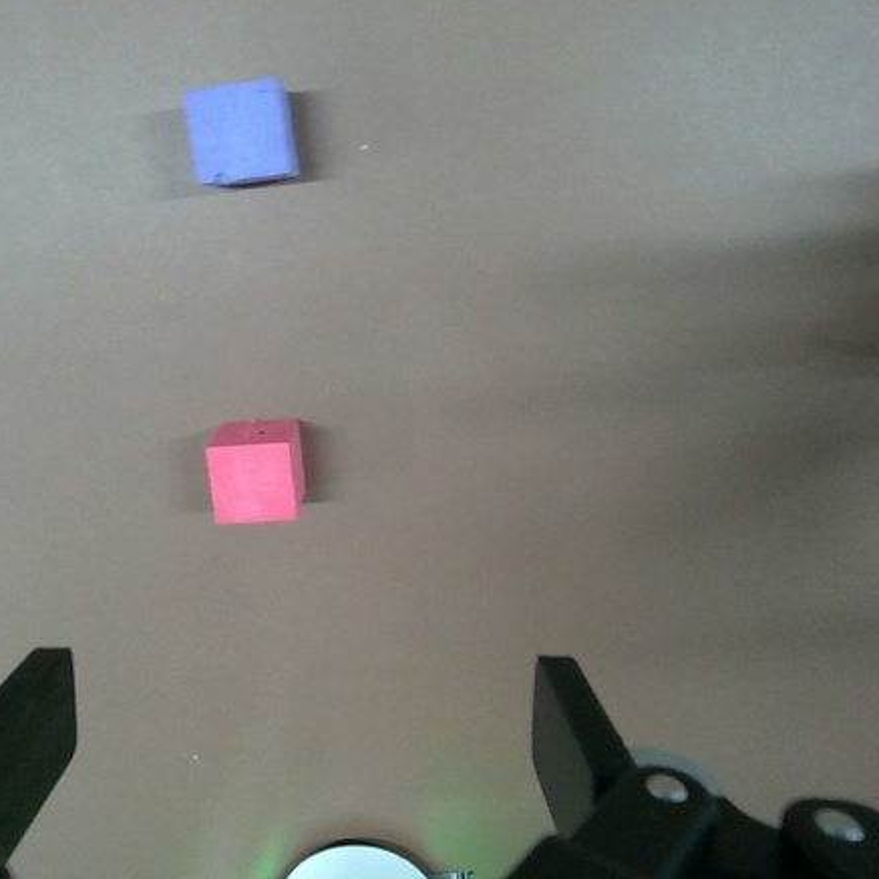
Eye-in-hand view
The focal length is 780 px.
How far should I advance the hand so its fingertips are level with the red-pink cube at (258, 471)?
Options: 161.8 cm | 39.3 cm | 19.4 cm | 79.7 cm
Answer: 39.3 cm
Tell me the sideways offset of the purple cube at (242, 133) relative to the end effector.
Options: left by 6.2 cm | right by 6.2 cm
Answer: left by 6.2 cm
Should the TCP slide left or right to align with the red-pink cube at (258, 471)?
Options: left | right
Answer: left
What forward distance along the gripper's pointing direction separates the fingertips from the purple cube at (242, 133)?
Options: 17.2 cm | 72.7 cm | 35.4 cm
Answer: 35.4 cm
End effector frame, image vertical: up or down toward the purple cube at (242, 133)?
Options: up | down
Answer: up
